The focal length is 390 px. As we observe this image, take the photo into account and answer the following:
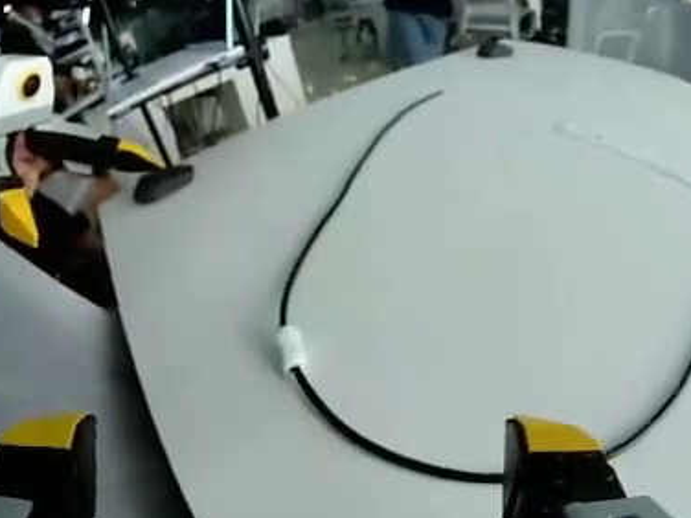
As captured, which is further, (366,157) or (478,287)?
(366,157)

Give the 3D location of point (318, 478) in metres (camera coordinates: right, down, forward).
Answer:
(-0.011, 0.125, 0.197)

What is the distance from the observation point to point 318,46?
171.90 inches

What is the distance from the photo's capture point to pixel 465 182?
1.345 ft

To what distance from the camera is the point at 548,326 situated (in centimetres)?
24.9

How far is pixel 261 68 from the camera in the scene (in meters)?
0.760

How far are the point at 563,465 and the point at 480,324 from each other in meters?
0.192

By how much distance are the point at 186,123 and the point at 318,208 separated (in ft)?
8.292

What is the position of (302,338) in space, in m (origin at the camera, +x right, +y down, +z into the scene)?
(-0.031, 0.059, 0.283)

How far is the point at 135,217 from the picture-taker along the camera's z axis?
49.0 centimetres

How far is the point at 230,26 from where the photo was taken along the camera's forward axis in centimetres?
56.0

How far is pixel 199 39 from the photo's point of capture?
2.283ft

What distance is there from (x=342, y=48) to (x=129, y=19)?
2.627 m

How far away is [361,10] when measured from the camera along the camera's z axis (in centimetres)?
406.6

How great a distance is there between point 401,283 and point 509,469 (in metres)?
0.222

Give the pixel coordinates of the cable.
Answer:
(690, 362)

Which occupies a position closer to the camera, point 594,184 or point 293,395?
point 293,395

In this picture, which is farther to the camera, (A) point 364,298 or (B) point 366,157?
(B) point 366,157

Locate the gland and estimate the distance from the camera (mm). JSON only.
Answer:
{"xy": [287, 353], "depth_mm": 257}
